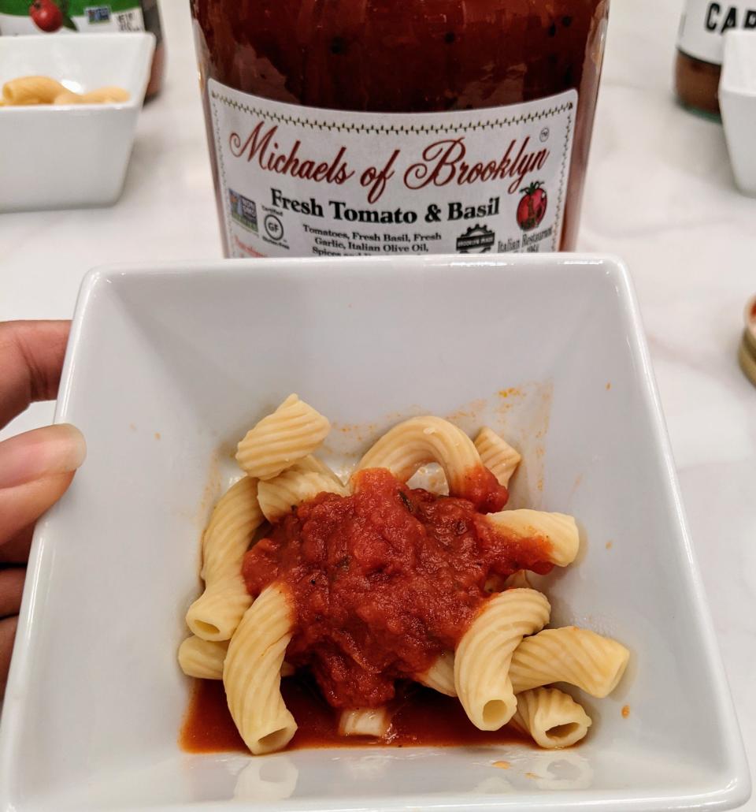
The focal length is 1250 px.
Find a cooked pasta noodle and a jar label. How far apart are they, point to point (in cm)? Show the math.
Cooked pasta noodle: pixel (261, 672), depth ≈ 24.6 cm
Jar label: pixel (389, 176), depth ≈ 29.7 cm
Difference across the image ≈ 11.0 cm
Depth difference = 29.7 − 24.6 = 5.1 cm
Distance = √(difference across the image² + depth difference²) = √(11.0² + 5.1²) = 12.1 cm
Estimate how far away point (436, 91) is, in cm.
28.5
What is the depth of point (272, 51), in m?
0.288
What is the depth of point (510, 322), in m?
0.283
